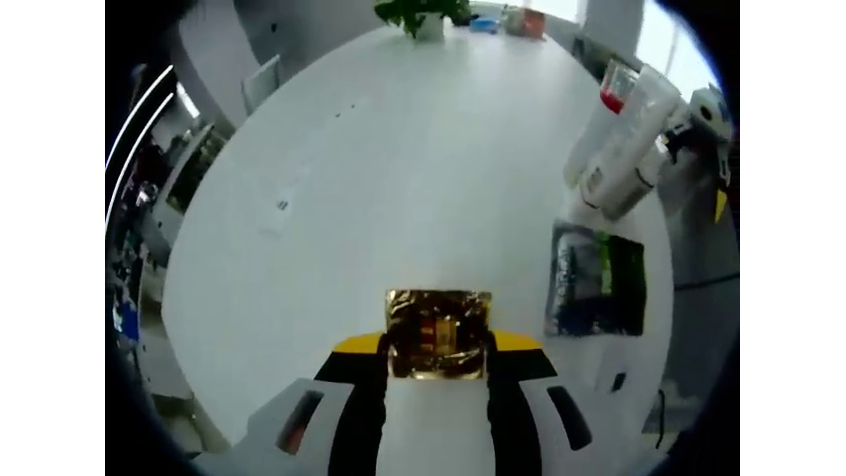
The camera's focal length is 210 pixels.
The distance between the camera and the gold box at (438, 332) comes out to 11.3 centimetres.
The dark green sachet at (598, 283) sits 16.2 centimetres from the camera.
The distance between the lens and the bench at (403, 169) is 24.7 centimetres.
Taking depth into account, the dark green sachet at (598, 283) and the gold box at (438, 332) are 17.9 centimetres apart.
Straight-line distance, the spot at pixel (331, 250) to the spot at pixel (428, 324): 14.9 centimetres.
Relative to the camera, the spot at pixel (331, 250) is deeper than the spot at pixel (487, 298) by 10.0 centimetres.
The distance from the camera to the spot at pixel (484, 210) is 21.4 centimetres.
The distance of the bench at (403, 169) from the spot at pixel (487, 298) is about 18.9 centimetres.
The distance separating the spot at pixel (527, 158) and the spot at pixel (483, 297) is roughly 20.7 centimetres.
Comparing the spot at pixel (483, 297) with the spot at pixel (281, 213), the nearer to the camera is the spot at pixel (483, 297).
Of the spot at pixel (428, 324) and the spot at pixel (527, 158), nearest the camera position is the spot at pixel (428, 324).
